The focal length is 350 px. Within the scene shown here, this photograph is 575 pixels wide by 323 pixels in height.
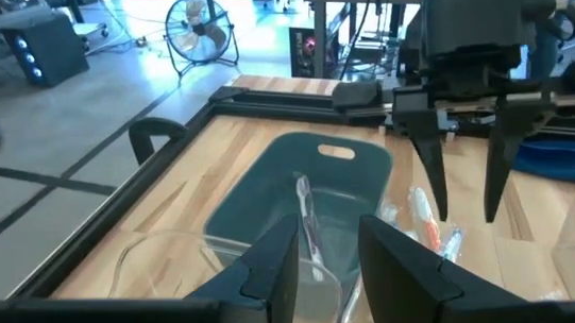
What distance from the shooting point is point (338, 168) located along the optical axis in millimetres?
430

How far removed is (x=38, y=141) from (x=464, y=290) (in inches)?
114.83

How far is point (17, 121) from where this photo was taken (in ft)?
8.73

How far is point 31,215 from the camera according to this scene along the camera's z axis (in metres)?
1.79

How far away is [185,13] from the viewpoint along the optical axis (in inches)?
131.06

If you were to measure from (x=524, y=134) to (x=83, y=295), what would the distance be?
0.42 m

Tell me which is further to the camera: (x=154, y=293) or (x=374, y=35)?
(x=374, y=35)

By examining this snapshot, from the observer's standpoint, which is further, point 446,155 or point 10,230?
point 10,230

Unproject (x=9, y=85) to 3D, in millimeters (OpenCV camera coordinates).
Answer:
(-2546, -694, 3250)

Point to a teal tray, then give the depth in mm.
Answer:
(258, 201), 394 mm

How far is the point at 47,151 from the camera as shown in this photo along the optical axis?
2293 mm

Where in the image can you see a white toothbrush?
(305, 216)

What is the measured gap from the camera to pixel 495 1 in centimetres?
17.4

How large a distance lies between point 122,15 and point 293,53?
3165 millimetres

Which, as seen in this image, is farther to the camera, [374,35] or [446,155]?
[374,35]

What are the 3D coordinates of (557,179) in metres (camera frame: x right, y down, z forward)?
(0.362, 0.023, 0.441)

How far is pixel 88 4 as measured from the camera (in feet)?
15.18

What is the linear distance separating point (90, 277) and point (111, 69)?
3539 mm

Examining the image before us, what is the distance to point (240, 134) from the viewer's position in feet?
1.95
